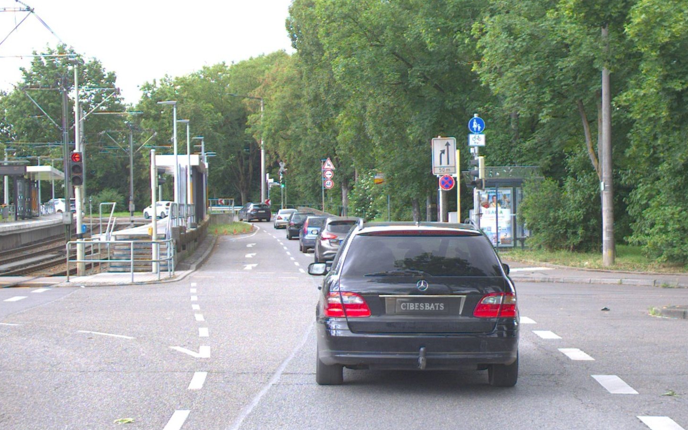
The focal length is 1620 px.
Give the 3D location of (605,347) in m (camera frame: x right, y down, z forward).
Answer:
(3.08, 1.55, 19.02)

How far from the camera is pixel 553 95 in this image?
44.5 meters

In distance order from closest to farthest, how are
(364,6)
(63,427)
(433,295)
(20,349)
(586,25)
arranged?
(63,427) < (433,295) < (20,349) < (586,25) < (364,6)

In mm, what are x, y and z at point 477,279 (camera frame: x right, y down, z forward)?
(1092, 522, 13243)

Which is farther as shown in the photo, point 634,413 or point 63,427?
point 634,413

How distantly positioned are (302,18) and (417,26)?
41.8 ft

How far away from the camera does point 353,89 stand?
67.3 m

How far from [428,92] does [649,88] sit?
22.8m

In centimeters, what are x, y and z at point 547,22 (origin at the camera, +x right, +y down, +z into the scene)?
(556, -522, 4425)

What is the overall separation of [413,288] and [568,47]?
3157cm

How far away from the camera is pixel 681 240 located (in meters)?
39.7

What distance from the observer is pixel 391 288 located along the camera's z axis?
13147mm

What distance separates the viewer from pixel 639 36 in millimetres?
40084

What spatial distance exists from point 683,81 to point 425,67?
24971mm

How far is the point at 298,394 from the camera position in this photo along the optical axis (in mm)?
13900

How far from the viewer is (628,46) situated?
38923 mm

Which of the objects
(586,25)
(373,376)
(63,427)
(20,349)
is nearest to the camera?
(63,427)

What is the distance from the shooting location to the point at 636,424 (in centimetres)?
1231

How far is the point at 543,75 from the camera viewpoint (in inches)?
1748

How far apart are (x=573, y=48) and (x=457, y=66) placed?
15.7 metres

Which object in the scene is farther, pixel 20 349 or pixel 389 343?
pixel 20 349

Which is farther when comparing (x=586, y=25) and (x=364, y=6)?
(x=364, y=6)

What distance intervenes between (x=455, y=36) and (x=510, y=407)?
144ft
